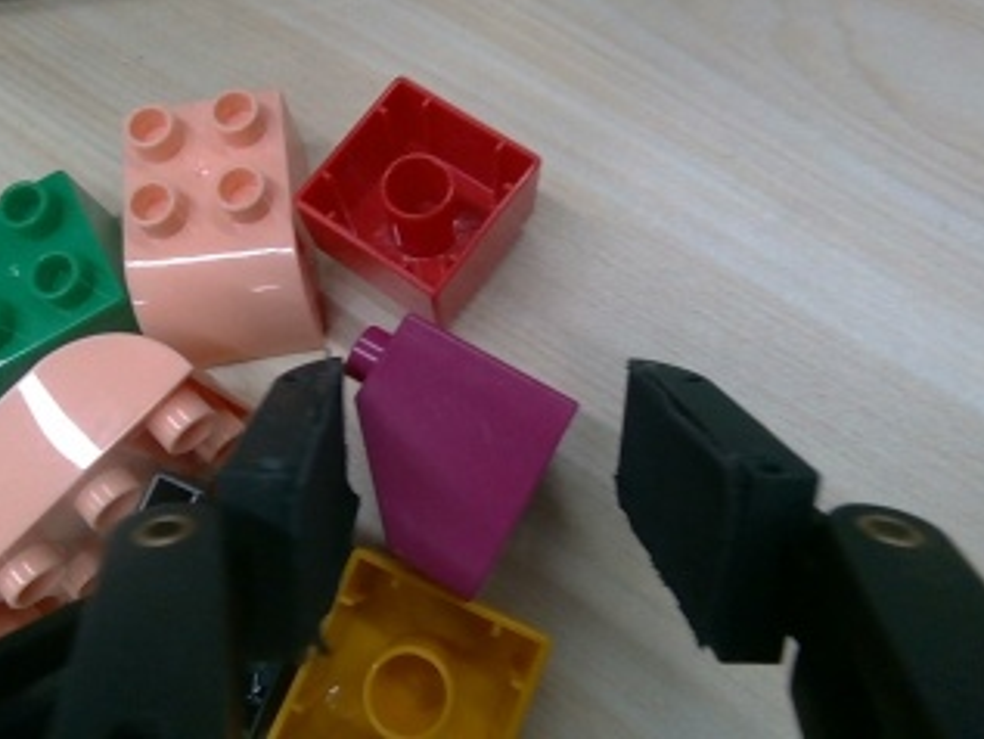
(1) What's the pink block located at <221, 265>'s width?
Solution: 3.2 centimeters
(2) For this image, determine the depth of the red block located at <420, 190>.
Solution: 12.9 centimeters
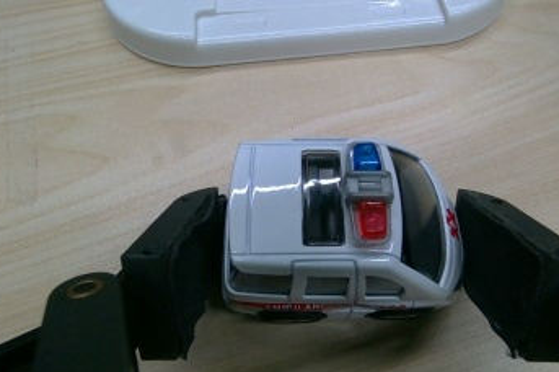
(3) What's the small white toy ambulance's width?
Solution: 5.3 centimeters
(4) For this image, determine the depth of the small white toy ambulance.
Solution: 7.3 centimeters
